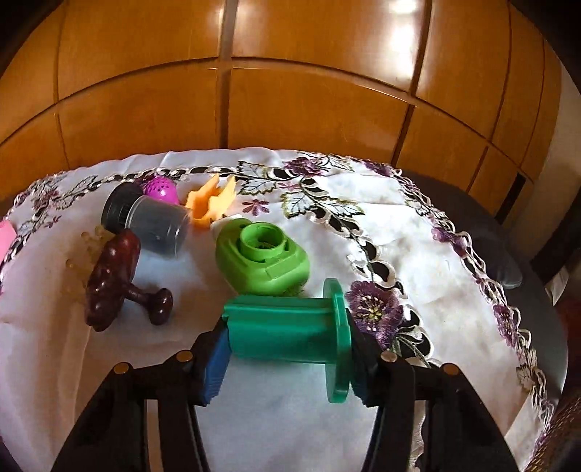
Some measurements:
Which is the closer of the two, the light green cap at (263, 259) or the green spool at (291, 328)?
the green spool

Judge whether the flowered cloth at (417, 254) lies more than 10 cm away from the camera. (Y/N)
Y

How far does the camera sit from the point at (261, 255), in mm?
approximately 126 mm

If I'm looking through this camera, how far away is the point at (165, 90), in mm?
approximately 270 mm

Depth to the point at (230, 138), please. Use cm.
approximately 37.1 cm

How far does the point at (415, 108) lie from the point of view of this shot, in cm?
approximately 35.8 cm

